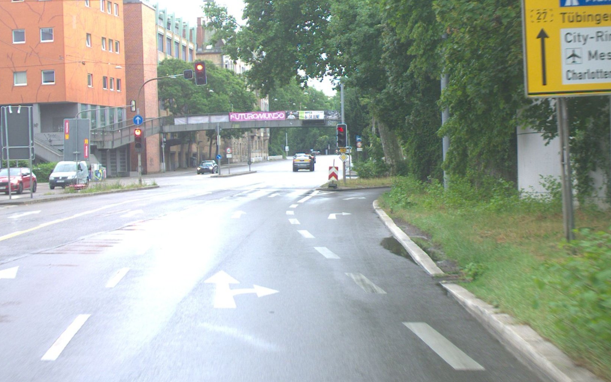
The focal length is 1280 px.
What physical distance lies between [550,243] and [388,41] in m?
33.5

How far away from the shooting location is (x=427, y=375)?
9735mm

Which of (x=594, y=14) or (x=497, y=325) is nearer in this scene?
(x=497, y=325)

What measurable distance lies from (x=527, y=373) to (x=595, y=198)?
1594cm

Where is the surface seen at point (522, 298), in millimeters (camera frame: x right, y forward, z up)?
(2220, 13144, -1098)

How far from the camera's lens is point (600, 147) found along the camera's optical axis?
27422 millimetres

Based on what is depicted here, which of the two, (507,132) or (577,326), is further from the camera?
(507,132)

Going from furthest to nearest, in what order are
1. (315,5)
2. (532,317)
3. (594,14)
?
(315,5), (594,14), (532,317)

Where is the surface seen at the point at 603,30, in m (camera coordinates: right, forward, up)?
(3.75, 16.13, 2.00)

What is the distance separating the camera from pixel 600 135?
89.6 ft

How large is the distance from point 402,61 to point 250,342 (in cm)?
3417

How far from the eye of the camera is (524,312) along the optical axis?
12.5m

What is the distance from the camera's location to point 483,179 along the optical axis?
4094 cm

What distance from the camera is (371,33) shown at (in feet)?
167

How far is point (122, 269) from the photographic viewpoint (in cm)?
1830

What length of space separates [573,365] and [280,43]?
225 ft

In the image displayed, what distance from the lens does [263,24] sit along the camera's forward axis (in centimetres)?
7998

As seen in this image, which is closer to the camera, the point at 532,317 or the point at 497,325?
the point at 532,317

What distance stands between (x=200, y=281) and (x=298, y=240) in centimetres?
958

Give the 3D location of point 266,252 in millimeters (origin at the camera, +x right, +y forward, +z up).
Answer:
(-687, 22640, -1081)

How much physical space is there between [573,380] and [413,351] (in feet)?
6.75

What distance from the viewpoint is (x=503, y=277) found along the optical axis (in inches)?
634

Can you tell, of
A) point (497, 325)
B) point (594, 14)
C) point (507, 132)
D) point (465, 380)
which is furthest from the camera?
point (507, 132)
